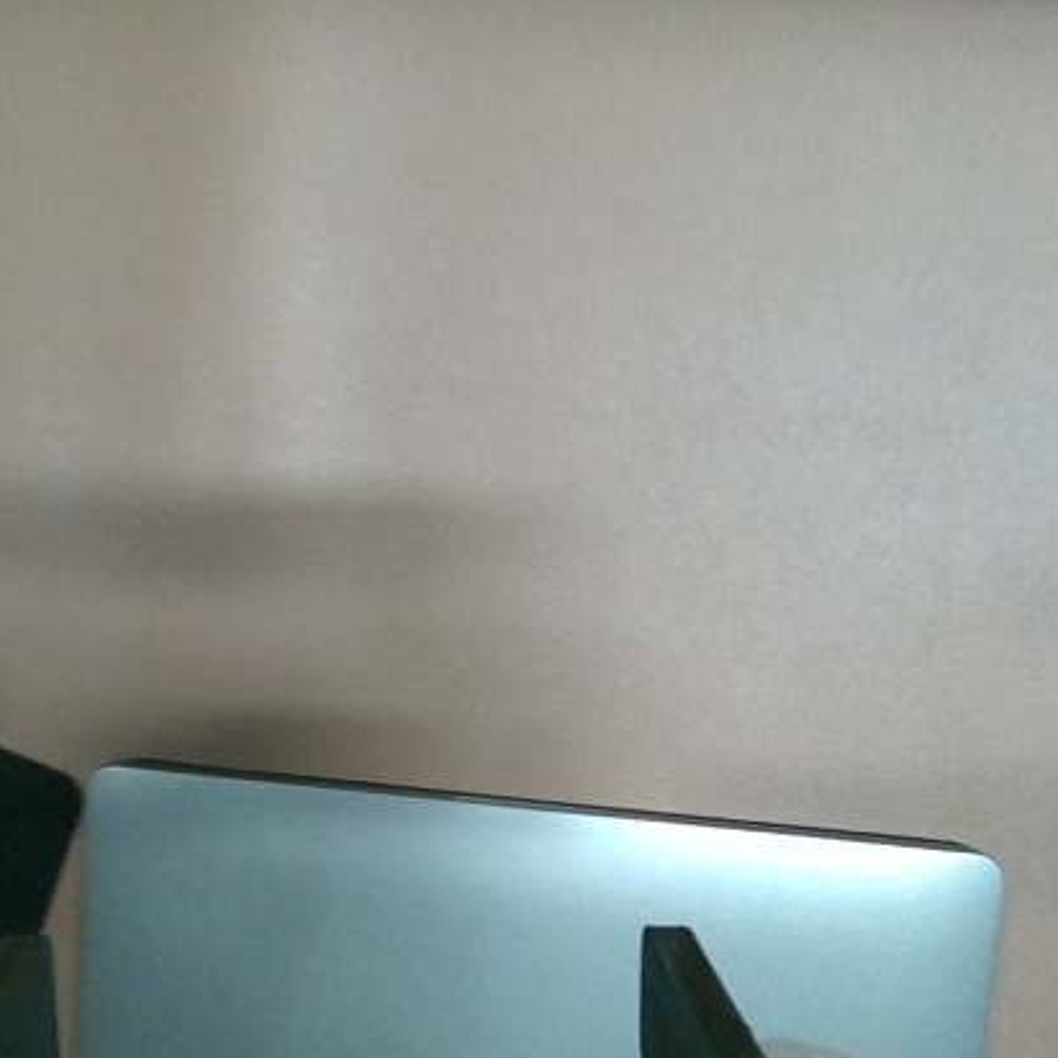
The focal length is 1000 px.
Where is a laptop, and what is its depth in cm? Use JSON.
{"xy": [347, 982], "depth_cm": 34.0}
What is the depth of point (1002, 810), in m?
0.320
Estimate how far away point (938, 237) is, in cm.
30.9
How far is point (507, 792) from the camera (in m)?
0.337
